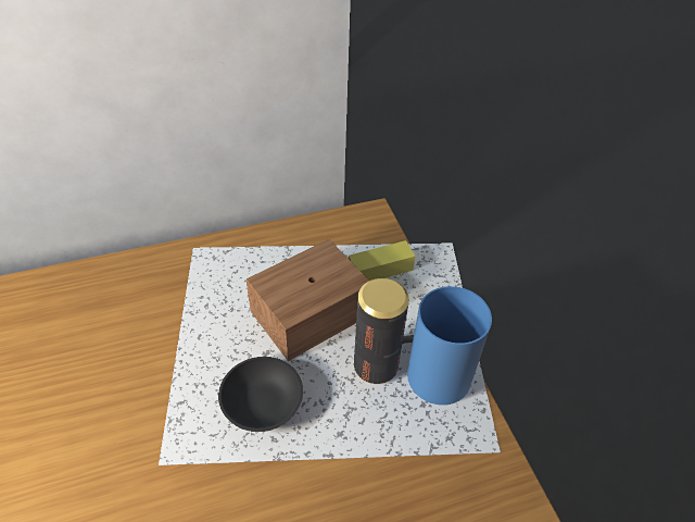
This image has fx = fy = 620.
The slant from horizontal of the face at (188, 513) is 0 degrees.
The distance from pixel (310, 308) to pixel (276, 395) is 10.5 cm.
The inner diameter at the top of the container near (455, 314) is 7.2 cm.
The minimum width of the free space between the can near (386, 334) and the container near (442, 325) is 1.1 cm.
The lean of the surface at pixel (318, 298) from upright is 90 degrees.
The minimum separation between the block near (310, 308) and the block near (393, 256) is 1.5 cm.
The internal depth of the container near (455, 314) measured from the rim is 11.6 cm.
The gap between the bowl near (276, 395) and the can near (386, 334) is 6.7 cm.
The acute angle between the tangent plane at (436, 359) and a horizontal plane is 90 degrees.
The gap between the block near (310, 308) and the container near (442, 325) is 8.1 cm.
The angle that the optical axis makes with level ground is 48 degrees.
